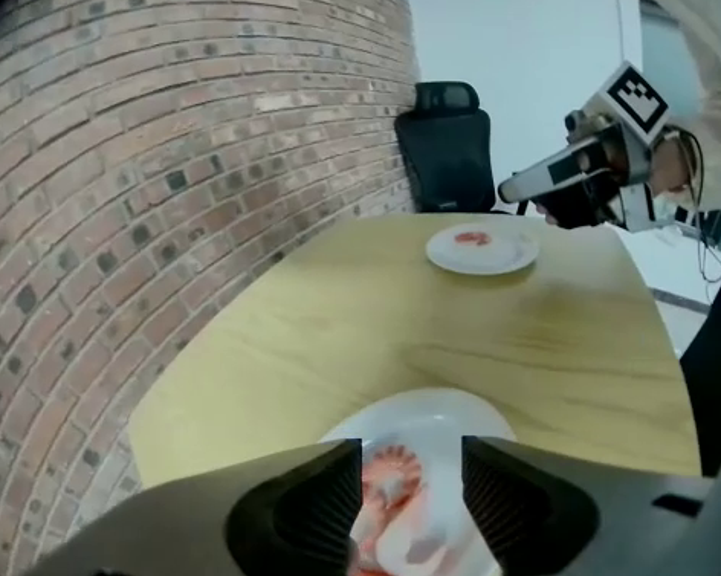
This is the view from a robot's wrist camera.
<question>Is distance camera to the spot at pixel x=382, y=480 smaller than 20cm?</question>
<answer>Yes.</answer>
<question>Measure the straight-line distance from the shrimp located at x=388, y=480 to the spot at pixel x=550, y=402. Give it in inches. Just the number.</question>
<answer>4.8</answer>
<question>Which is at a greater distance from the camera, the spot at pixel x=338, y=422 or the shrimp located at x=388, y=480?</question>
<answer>spot at pixel x=338, y=422</answer>
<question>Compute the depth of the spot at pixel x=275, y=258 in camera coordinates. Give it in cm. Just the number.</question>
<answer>68.1</answer>
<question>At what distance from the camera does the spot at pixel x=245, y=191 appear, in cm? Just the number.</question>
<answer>57.6</answer>
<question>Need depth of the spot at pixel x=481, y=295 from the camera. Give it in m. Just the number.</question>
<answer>0.217</answer>
